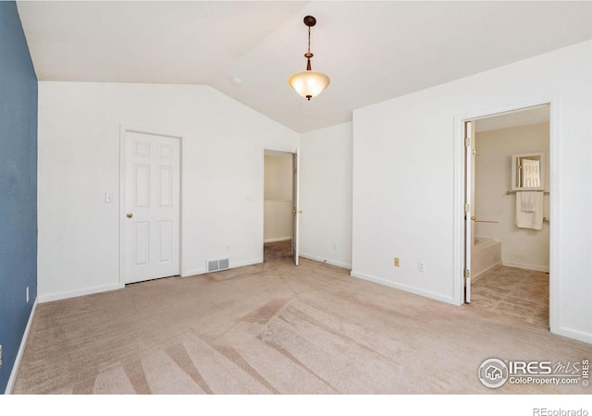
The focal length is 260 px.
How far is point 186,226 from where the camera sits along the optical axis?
3.85 meters

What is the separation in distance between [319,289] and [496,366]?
6.13 feet

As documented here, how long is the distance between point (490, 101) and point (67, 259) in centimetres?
490

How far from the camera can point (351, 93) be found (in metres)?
3.53

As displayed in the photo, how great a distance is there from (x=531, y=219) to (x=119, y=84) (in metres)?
6.49

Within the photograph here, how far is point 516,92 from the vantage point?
248 centimetres

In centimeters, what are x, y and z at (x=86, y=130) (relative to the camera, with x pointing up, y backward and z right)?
(91, -308, -247)

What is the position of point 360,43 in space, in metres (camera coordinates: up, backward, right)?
(1.66, -2.64, 0.65)

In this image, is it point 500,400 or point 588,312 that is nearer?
point 500,400

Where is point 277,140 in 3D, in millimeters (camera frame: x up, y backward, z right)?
(1272, -4883, -338)

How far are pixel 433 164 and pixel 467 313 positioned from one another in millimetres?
1659

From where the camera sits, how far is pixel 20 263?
2072 millimetres

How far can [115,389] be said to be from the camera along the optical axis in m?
1.56

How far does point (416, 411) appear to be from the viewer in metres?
1.30

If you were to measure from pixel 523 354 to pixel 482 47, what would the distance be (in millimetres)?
2606

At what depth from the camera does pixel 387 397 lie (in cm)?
148

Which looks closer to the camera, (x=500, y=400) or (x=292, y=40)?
(x=500, y=400)

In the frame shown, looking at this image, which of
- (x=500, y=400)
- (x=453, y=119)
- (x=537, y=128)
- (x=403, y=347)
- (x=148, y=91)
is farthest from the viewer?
(x=537, y=128)

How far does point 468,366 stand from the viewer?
5.95ft

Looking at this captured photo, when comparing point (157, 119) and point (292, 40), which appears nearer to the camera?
point (292, 40)

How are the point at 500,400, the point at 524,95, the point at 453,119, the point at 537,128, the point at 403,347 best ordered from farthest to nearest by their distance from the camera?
1. the point at 537,128
2. the point at 453,119
3. the point at 524,95
4. the point at 403,347
5. the point at 500,400

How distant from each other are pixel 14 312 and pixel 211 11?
273 cm

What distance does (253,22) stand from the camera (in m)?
2.53
